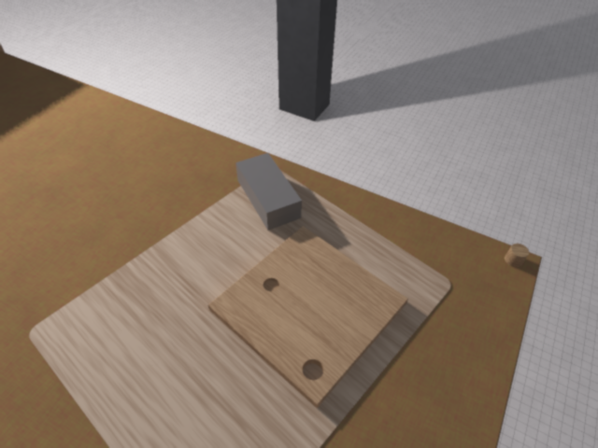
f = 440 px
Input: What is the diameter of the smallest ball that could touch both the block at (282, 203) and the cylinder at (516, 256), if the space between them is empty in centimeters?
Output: 28.2 centimeters
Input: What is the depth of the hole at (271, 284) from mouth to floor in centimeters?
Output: 0.6 centimeters
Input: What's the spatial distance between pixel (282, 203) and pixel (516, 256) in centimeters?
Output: 31.3 centimeters
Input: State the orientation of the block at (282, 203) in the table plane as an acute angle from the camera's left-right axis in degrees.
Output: 63 degrees
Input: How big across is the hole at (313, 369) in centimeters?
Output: 2.3 centimeters
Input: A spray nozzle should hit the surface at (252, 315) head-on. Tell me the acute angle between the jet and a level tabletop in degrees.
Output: 90 degrees
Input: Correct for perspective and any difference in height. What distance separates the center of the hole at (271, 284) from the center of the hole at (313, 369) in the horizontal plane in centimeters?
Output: 11.9 centimeters
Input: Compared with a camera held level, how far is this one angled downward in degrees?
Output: 49 degrees
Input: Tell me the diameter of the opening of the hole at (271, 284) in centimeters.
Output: 2.0 centimeters
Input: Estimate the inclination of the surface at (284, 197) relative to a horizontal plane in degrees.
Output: 0 degrees
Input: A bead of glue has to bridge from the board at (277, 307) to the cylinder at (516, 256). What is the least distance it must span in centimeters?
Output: 15.9 centimeters
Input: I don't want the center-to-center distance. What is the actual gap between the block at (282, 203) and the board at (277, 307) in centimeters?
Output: 2.3 centimeters
